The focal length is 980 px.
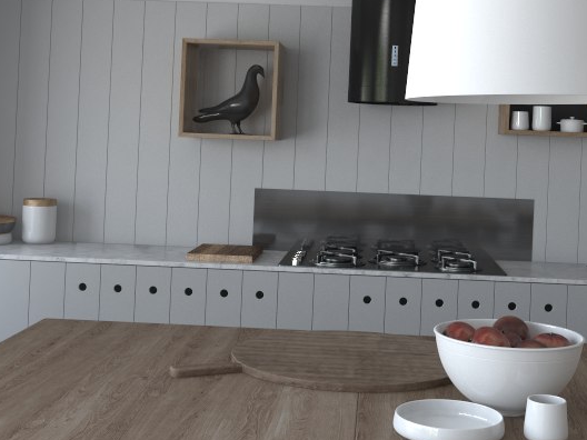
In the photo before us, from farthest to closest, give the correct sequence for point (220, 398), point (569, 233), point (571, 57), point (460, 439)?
1. point (569, 233)
2. point (220, 398)
3. point (460, 439)
4. point (571, 57)

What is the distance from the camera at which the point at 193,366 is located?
2.33m

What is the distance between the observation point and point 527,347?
1997mm

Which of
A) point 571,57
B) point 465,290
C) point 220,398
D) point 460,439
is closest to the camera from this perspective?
point 571,57

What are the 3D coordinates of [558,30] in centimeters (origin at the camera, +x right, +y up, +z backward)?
(41, 29, -148)

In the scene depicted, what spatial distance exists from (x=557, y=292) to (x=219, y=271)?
4.71 feet

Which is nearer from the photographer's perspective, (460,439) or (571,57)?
(571,57)

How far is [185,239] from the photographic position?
4.84 meters

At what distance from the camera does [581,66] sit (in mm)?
1484

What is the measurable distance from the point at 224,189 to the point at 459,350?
9.55 feet

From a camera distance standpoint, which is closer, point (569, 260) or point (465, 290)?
point (465, 290)

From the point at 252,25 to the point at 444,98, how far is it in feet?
9.73

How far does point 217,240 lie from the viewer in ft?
15.8

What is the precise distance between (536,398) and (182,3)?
3.30 meters

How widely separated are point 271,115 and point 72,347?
2.09m

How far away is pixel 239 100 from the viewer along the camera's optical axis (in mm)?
4553

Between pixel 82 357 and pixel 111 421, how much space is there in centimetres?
55

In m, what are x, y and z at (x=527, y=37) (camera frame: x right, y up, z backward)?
(0.36, 0.28, -1.49)

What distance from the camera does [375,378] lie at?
227 cm

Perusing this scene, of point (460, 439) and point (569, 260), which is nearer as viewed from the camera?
point (460, 439)

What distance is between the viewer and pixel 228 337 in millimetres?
2761

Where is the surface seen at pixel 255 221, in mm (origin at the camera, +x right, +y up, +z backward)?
(-183, -5, -4798)

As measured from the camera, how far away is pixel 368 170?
4730mm
